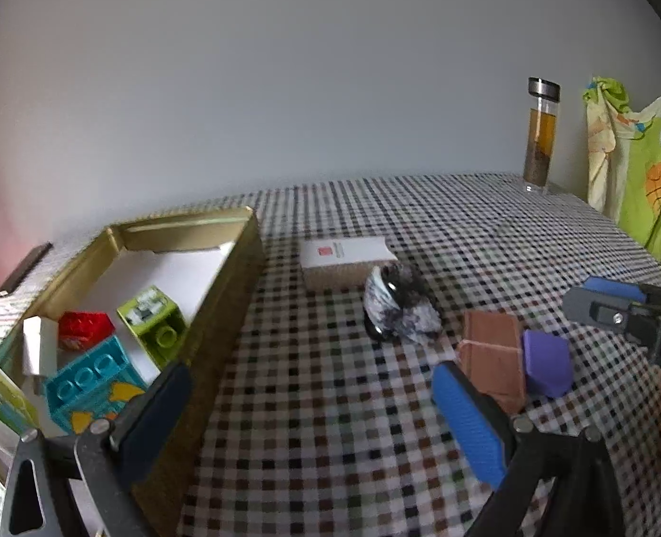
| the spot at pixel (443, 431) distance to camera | 13 centimeters |
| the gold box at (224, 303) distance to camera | 17 centimeters |
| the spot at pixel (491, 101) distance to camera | 41 centimeters |
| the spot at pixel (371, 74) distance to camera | 37 centimeters |
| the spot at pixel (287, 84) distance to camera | 36 centimeters |
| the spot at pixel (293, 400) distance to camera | 15 centimeters |
